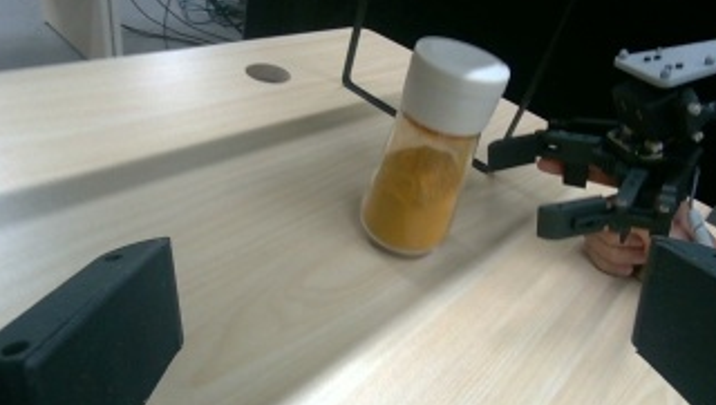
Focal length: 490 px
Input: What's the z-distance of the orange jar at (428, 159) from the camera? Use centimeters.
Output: It's 29.9 centimeters away.
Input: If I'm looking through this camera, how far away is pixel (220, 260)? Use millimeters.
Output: Roughly 299 millimeters.
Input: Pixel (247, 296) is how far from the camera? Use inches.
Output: About 11.1 inches.
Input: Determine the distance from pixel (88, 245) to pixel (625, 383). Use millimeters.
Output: The distance is about 336 millimeters.
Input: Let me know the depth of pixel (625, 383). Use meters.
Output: 0.294 meters, roughly.
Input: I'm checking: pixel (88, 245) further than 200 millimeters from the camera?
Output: yes
